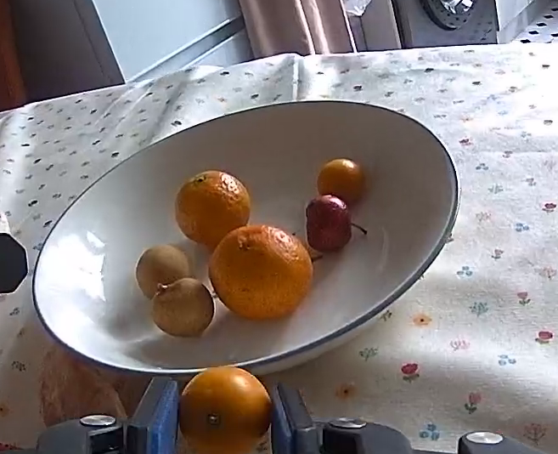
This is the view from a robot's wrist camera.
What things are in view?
A white bowl with orange, brown and dark red fruits, a floral tablecloth, a gripper with an orange fruit, and part of a front-loading machine in the background.
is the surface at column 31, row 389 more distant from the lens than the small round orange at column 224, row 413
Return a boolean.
true
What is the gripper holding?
The gripper is holding a small, round orange fruit.
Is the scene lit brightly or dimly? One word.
Brightly
